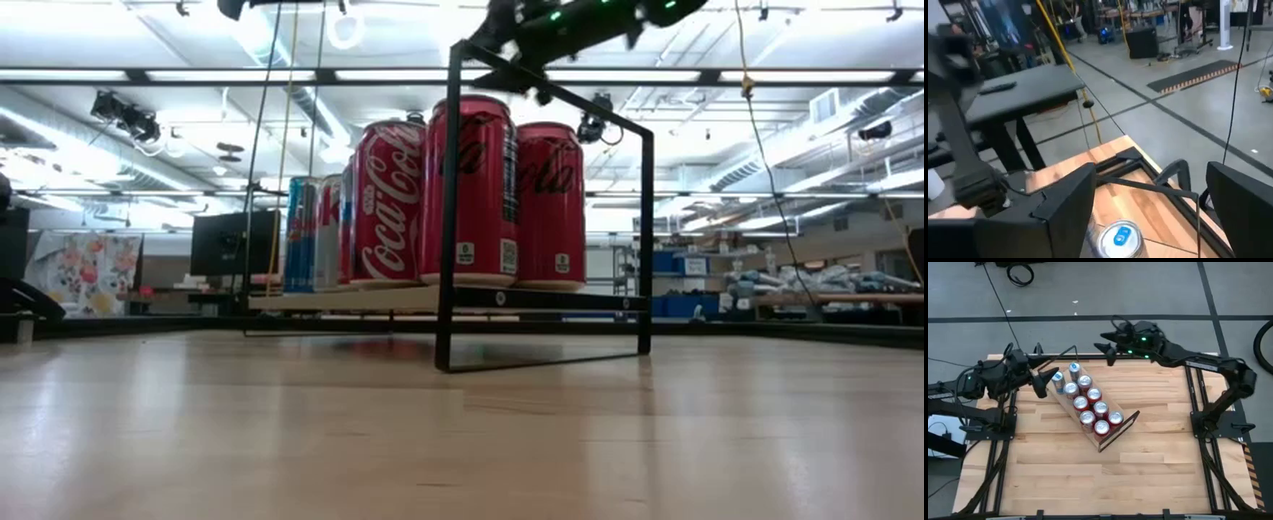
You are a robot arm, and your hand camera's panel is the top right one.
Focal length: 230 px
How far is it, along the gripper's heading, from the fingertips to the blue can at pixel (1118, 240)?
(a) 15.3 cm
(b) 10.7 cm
(b) 10.7 cm
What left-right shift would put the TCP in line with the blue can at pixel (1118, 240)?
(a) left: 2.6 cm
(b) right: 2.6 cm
(a) left: 2.6 cm
